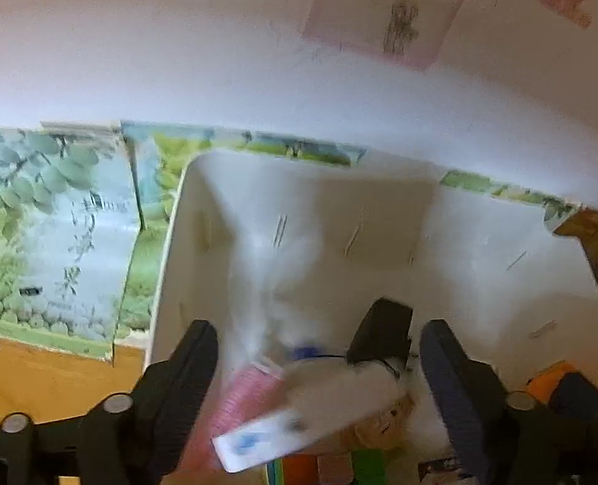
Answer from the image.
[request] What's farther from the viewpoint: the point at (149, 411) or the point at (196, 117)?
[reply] The point at (196, 117)
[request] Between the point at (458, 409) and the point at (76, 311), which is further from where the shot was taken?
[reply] The point at (76, 311)
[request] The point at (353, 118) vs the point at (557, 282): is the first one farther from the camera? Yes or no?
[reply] No
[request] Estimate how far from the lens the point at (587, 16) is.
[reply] 14.0 centimetres
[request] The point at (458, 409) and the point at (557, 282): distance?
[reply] 27.3 centimetres
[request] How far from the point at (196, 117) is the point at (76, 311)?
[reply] 15.6 centimetres
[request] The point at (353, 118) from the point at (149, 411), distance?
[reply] 18.7 centimetres
